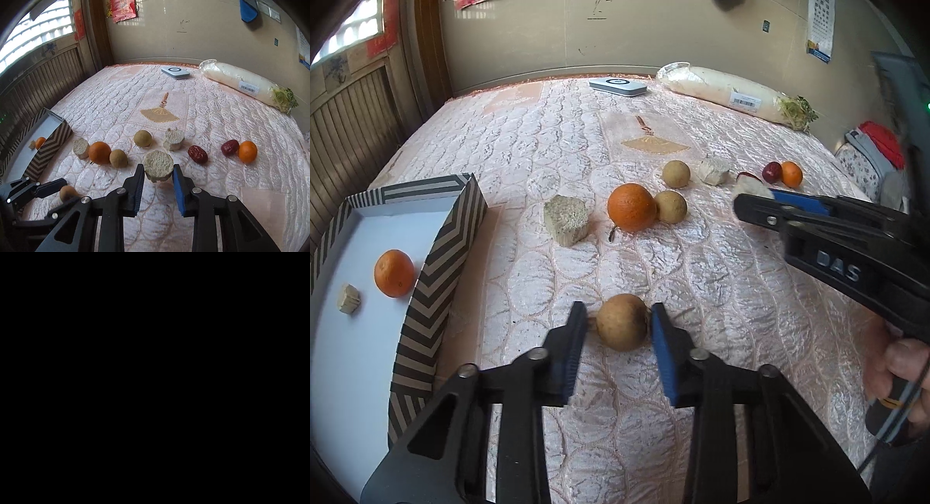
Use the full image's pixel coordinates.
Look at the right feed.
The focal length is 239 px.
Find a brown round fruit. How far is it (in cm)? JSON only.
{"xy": [622, 322], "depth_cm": 10.7}
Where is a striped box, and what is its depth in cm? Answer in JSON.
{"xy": [438, 267], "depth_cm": 10.7}
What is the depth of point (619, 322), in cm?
10.7
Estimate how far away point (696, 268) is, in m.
0.149
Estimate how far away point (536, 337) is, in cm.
11.8
